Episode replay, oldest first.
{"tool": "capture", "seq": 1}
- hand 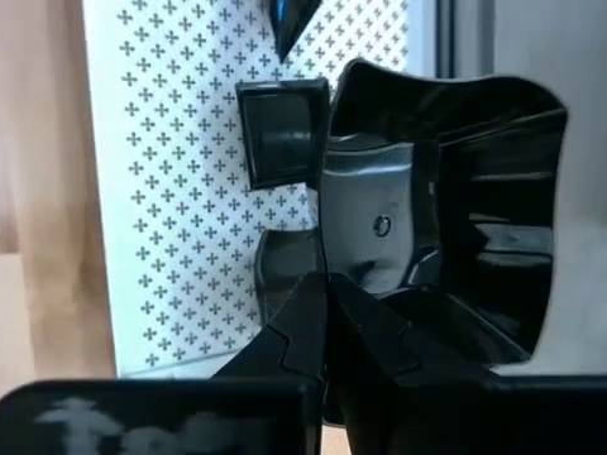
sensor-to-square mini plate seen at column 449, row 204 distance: 15.2 cm
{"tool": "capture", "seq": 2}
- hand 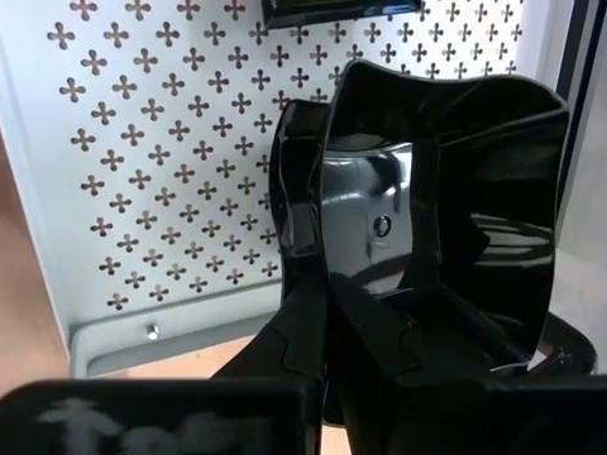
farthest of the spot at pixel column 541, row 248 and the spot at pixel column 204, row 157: the spot at pixel column 204, row 157
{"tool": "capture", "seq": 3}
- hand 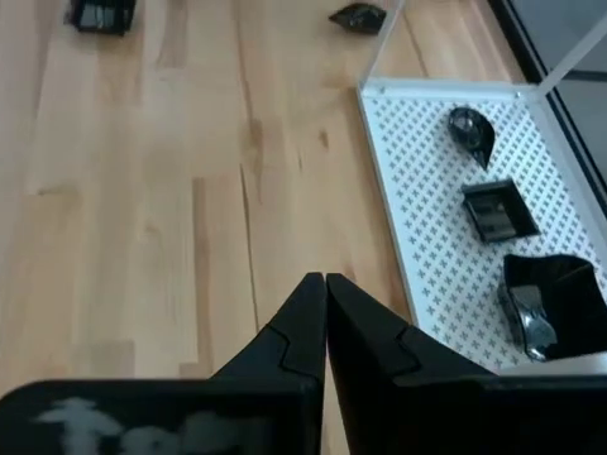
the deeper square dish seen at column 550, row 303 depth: 35.5 cm
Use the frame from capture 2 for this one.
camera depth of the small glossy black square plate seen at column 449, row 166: 14.7 cm
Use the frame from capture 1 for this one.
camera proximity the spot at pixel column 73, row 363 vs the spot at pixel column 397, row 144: the spot at pixel column 397, row 144
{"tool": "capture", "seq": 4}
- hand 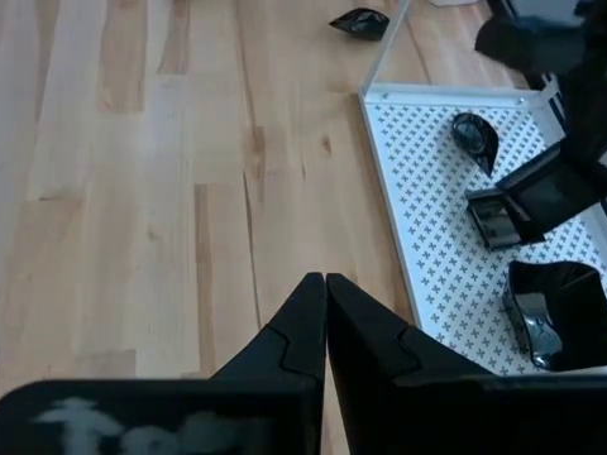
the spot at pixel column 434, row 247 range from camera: 37.2 cm
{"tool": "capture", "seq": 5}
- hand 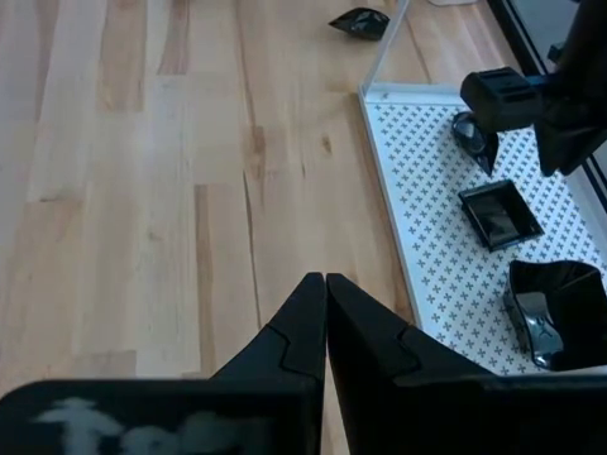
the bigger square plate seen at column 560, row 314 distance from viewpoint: 35.0 cm
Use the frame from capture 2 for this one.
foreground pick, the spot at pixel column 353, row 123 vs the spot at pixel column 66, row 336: the spot at pixel column 353, row 123
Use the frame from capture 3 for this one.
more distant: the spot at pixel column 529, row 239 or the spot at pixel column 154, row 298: the spot at pixel column 529, row 239
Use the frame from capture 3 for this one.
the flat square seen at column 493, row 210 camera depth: 39.7 cm
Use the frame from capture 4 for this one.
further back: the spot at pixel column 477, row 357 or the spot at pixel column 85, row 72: the spot at pixel column 85, row 72
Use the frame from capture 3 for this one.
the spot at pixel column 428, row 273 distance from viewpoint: 35.9 cm
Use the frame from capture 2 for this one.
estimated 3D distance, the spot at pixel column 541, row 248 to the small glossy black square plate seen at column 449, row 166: 4.0 cm
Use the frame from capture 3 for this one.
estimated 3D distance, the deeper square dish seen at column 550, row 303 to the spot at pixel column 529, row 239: 6.9 cm
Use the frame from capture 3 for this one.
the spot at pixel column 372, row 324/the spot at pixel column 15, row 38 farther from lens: the spot at pixel column 15, row 38
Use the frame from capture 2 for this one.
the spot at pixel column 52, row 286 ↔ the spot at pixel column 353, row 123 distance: 12.0 cm
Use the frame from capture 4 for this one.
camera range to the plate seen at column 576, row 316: 34.6 cm
